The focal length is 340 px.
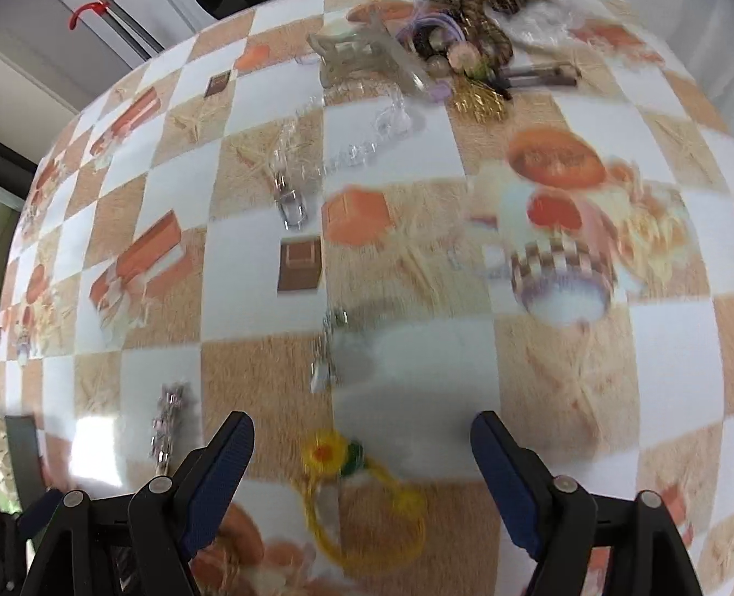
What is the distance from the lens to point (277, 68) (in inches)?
7.32

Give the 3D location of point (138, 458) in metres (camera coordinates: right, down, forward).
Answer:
(-0.128, 0.086, 0.138)

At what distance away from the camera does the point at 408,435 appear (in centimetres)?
11.9

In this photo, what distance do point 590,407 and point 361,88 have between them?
0.196 m

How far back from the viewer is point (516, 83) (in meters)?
0.148

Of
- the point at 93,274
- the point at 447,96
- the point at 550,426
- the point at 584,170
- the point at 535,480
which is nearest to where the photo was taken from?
the point at 535,480

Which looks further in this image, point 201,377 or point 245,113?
point 245,113

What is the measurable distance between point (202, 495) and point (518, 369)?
11.4 cm

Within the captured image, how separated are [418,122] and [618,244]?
0.113 meters

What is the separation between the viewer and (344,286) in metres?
0.138

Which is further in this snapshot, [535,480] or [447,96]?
[447,96]

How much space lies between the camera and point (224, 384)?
138mm

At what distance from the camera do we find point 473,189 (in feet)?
0.455

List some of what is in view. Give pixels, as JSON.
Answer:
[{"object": "yellow flower hair tie", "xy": [364, 508]}, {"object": "clear chain", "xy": [337, 149]}]

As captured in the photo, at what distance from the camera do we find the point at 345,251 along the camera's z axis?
14.2 centimetres

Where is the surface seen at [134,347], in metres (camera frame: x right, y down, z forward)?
(-0.132, 0.025, 0.155)

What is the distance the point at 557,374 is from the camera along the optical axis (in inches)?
4.46

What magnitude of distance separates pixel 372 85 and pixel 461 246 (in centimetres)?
11.2
